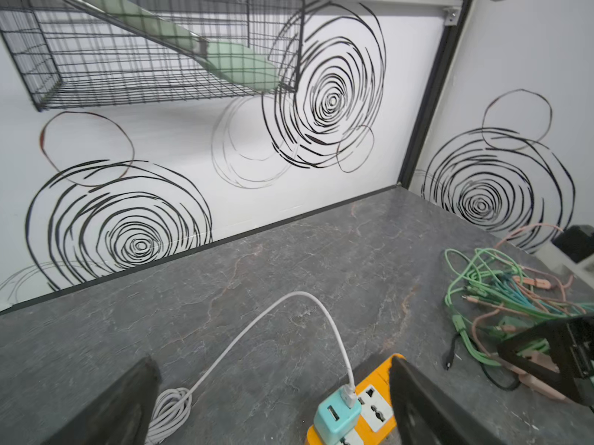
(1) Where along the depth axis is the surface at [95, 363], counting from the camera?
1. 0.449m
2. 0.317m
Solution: 2. 0.317m
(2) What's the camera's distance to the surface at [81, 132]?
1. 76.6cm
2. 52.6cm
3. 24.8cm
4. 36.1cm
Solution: 4. 36.1cm
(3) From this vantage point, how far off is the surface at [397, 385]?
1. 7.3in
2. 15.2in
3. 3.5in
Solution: 3. 3.5in
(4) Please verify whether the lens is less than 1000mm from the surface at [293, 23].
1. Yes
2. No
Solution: 1. Yes
